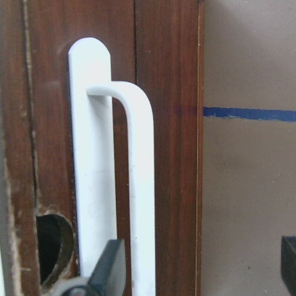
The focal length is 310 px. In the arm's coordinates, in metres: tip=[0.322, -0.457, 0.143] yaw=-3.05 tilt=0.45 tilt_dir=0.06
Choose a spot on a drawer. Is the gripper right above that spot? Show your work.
Drawer: pixel (167, 108)
Where the gripper would land: (260, 183)
Error right in the picture ≈ -0.055 m
Error up in the picture ≈ 0.071 m
Picture right, in the arm's axes = (cos(yaw), sin(yaw)) = (cos(-3.05), sin(-3.05)) = (-0.996, -0.091)
Picture up, in the arm's axes = (-sin(yaw), cos(yaw)) = (0.091, -0.996)
Move = error right · picture right + error up · picture up = -0.055 · (-0.996, -0.091) + 0.071 · (0.091, -0.996) = (0.061, -0.066) m
New position = tip + move = (0.322, -0.457) + (0.061, -0.066) = (0.383, -0.523) m
Length of the move = √(0.061² + (-0.066)²) = 0.090 m
Lined up (within 0.02 m)? 0.090 ≥ 0.02, so no
